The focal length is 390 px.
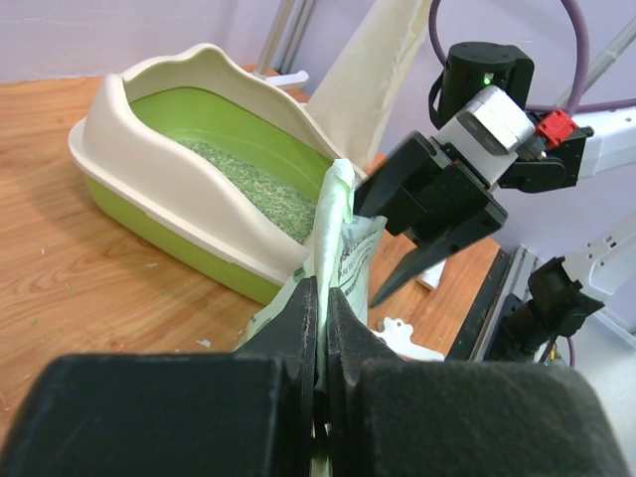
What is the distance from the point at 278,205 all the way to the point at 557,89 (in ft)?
1.89

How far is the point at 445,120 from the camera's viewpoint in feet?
1.12

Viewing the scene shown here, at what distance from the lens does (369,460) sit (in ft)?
0.11

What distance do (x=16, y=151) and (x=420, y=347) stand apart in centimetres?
56.4

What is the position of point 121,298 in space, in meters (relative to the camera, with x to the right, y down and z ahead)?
(-0.209, 0.058, 0.398)

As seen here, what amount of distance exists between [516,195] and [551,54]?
0.916 feet

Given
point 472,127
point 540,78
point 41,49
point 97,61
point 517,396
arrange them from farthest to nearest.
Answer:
point 540,78 > point 97,61 > point 41,49 > point 472,127 > point 517,396

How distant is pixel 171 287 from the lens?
43.1cm

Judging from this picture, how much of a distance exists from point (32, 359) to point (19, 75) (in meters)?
0.44

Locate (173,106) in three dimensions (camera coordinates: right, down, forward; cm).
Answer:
(-21.9, -19.6, 56.0)

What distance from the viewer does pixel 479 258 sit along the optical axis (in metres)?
0.76

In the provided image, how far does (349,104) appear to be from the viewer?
0.58m

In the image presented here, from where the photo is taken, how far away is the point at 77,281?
0.39 m

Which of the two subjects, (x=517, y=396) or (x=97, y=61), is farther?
(x=97, y=61)

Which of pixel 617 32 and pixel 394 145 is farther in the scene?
pixel 394 145

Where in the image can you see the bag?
[343, 234]

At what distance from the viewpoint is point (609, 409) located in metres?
0.60

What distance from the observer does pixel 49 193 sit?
44.7cm
